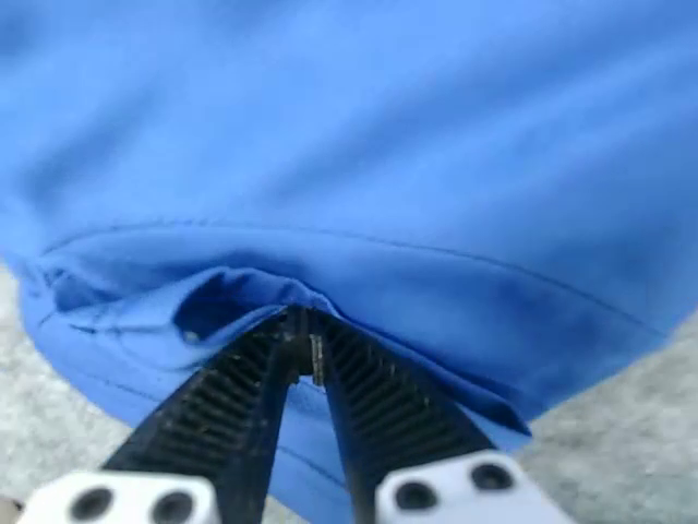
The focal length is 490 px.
(1) What's the distance to point (x=470, y=381) from the camera position? Give it in inches. Round it. Reply in plain English.
Solution: The camera is 5 inches from point (x=470, y=381).
(2) Point (x=597, y=376) is how far from the camera? Give it in inches. Round it. Reply in plain English.
Solution: About 5 inches from the camera.
(3) Pick the nearer of point (x=666, y=21) and point (x=528, y=409). Reply in plain English.
Solution: I'd say point (x=666, y=21).
